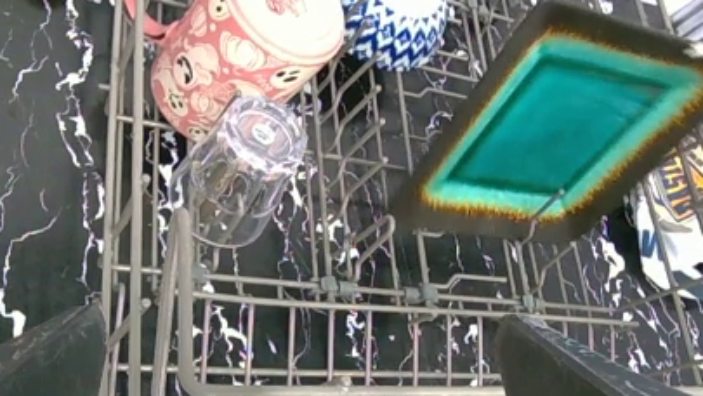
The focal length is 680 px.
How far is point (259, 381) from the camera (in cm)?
47.7
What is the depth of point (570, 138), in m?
0.435
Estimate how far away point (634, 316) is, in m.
0.664
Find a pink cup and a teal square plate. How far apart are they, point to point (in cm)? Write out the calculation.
Pink cup: pixel (262, 26), depth: about 38.2 cm
Teal square plate: pixel (591, 94), depth: about 40.5 cm
Gap across the image: about 19.8 cm
Depth gap = 40.5 - 38.2 = 2.3 cm
Distance = sqrt(gap across the image^2 + depth gap^2) = sqrt(19.8^2 + 2.3^2) = 19.9 cm
